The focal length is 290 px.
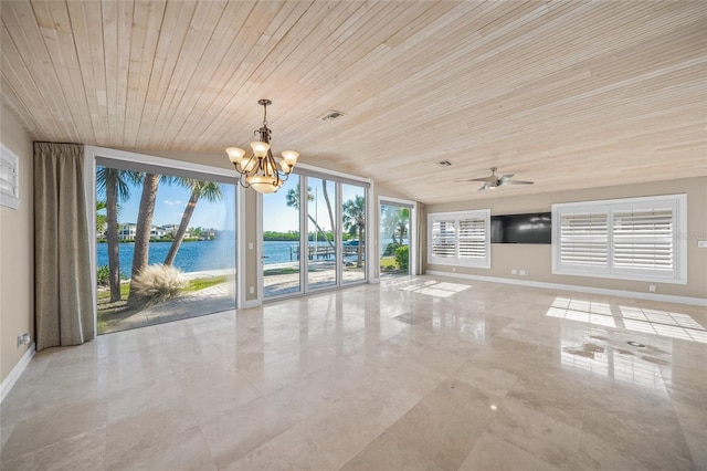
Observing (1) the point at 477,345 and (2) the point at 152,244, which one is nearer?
(1) the point at 477,345

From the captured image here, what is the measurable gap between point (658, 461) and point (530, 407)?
2.27ft

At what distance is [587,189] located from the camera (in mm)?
6578

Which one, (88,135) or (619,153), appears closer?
(88,135)

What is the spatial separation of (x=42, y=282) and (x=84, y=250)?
0.51m

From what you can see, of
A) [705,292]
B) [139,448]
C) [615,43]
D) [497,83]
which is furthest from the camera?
[705,292]

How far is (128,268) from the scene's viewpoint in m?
4.38

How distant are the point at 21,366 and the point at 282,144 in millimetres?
3982

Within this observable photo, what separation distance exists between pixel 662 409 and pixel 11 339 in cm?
566

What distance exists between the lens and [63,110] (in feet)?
8.98

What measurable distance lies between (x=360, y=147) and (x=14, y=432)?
5.02 m

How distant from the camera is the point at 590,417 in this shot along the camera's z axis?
7.01ft

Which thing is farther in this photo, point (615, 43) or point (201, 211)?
point (201, 211)

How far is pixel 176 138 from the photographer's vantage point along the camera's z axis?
3.95m

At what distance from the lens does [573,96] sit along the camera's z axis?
124 inches

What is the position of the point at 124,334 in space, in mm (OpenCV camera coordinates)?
(-3174, 1369, 3986)

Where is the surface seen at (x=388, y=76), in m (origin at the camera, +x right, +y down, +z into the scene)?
(0.33, -1.51, 2.74)

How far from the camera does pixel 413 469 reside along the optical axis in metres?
1.69

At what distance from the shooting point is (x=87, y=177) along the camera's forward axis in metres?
3.76

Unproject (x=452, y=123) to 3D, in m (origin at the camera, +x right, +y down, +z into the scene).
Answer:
(1.34, -1.52, 3.91)

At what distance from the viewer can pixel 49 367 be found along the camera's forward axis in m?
2.97

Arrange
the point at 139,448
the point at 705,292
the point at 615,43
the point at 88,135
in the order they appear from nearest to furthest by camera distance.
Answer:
the point at 139,448 < the point at 615,43 < the point at 88,135 < the point at 705,292

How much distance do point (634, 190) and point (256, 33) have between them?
302 inches
